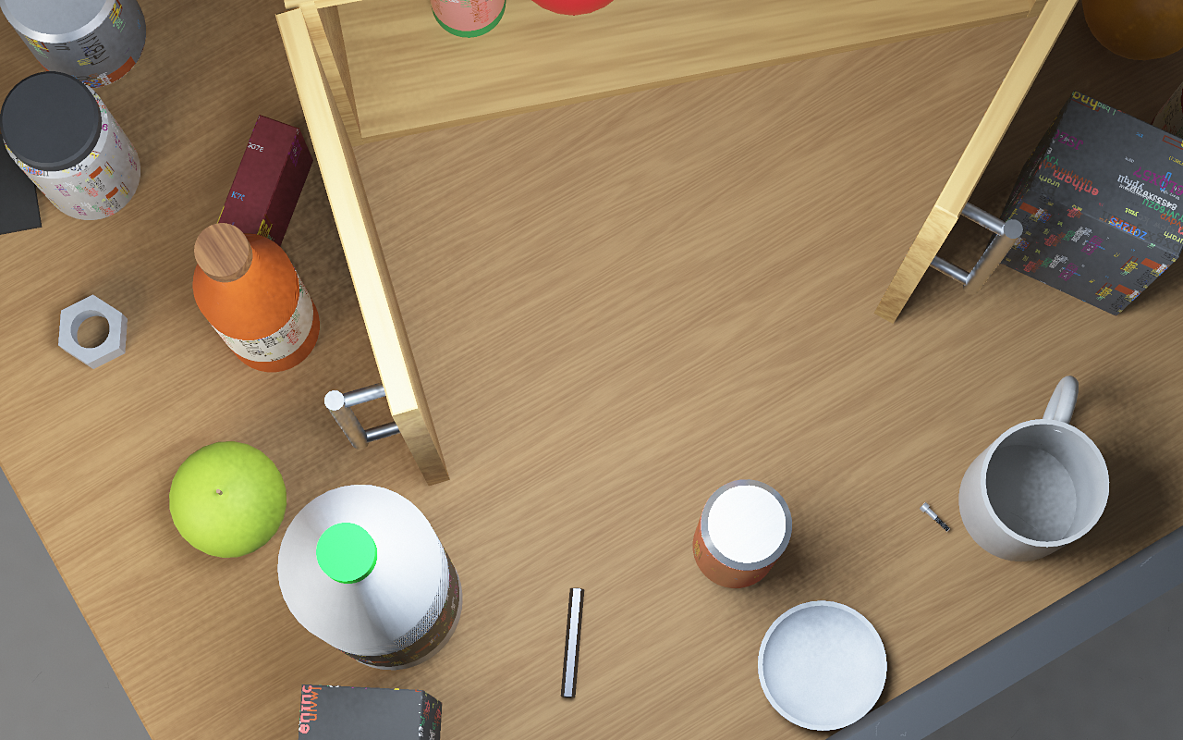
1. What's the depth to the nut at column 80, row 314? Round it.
1.6 m
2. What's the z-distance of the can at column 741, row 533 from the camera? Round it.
1.5 m
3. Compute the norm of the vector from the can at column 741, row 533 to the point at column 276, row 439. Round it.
0.3 m
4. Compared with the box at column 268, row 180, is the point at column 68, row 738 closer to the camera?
no
